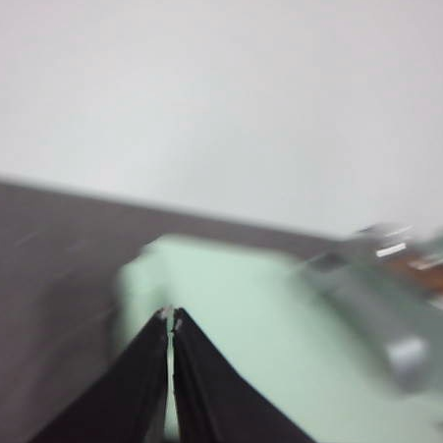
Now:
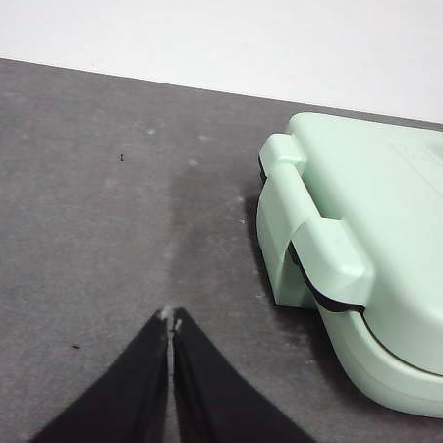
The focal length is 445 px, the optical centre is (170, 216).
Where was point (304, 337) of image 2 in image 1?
out of view
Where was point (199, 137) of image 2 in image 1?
[71, 246]
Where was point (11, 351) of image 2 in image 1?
out of view
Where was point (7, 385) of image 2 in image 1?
out of view
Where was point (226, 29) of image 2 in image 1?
[98, 143]
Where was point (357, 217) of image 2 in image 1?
hidden
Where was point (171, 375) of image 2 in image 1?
on the gripper
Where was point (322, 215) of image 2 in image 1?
hidden
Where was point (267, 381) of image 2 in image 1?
out of view
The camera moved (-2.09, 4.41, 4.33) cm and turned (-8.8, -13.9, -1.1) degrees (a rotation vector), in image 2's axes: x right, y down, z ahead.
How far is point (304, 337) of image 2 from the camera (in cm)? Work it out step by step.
Match in image 1: out of view, so can't triangulate
Depth by eye ~ 28.7 cm
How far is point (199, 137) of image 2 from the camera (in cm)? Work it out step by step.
Match in image 1: (71, 246)
Lens distortion: small
With the camera's turn undone = (71, 246) rotated by (8.8, 13.9, 1.1) degrees = (181, 176)
Parallax in y = 176 - 137 = 39 px
Pixels from centre = 176 - 216 = -40 px
Depth = (focal length * move down - pixels from centre * move ahead) / parallax = (445 * 4.41 - (-40) * 4.33) / 39 = (1962.45 - (-173.2)) / 39 = 2135.65 / 39 = 54.8 cm
